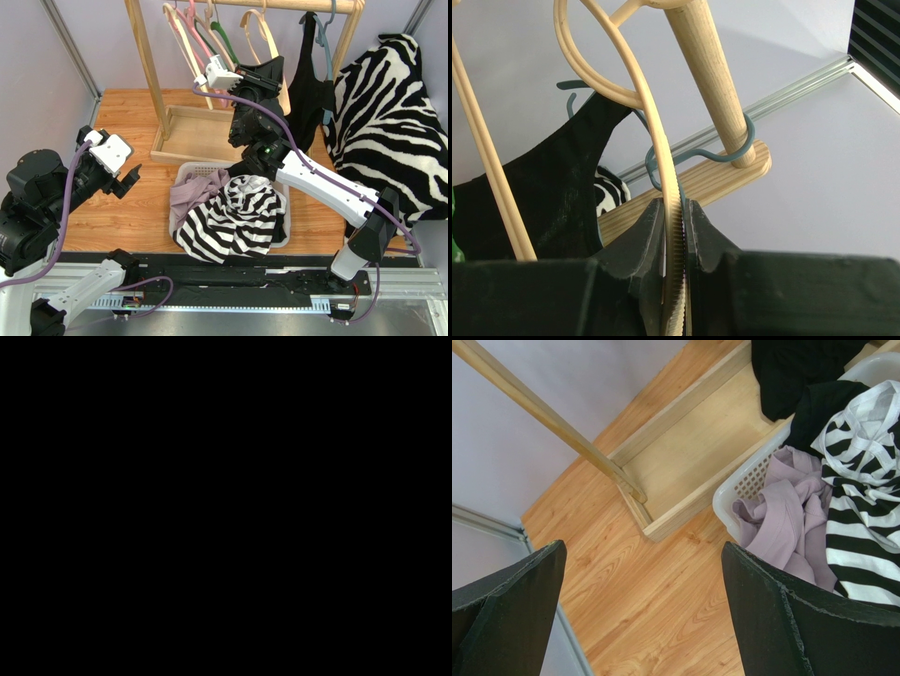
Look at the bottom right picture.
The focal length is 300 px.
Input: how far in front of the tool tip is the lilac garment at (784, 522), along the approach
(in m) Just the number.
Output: 0.156
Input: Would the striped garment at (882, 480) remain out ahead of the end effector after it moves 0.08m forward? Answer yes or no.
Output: Yes.
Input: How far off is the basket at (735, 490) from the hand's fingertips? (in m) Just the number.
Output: 0.374
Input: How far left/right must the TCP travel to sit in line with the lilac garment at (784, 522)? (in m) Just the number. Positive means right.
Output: 0.177
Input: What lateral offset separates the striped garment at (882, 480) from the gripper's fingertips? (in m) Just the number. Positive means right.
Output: 0.297
